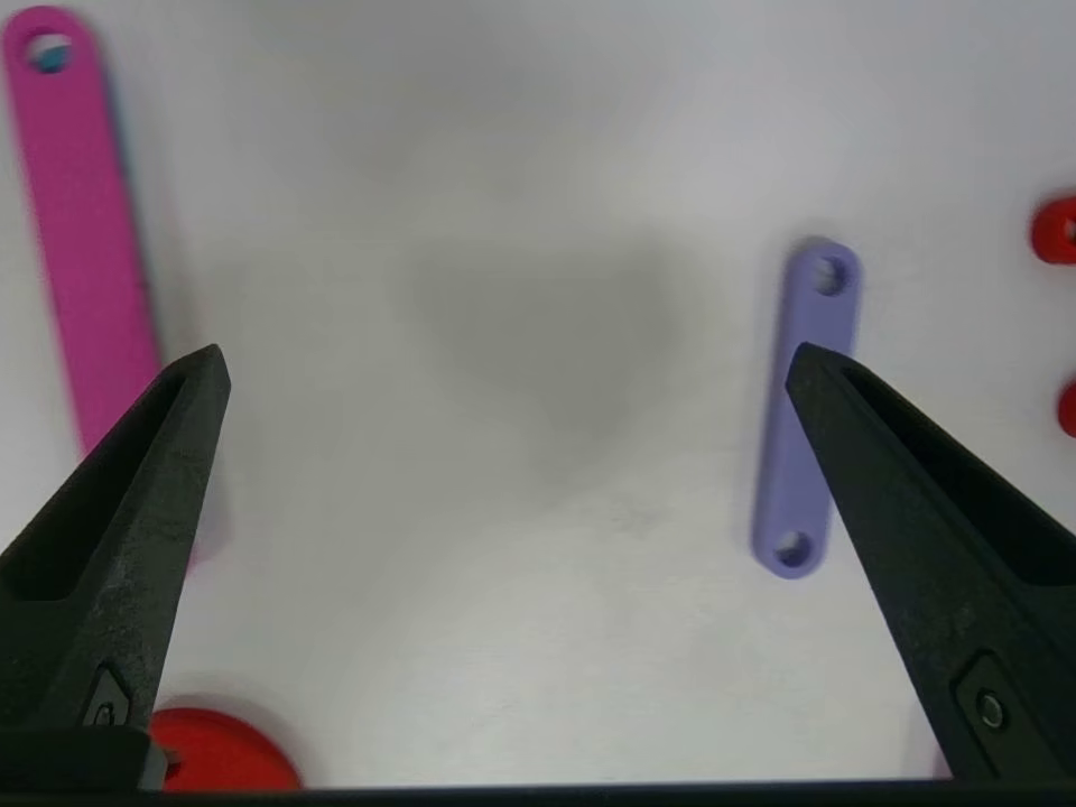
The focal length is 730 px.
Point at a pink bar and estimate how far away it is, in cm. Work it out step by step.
Location: (80, 200)
Endpoints: (38, 234), (133, 214)
Size in pixels = √((133 − 38)² + (234 − 214)²) = 97 px
True size ≈ 2.1 cm
Distance = focal length × true size ÷ size in pixels = 730 × 2.1 ÷ 97 = 15.8 cm
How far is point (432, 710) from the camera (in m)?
0.191
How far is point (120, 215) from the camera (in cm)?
16.3
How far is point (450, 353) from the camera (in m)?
0.182
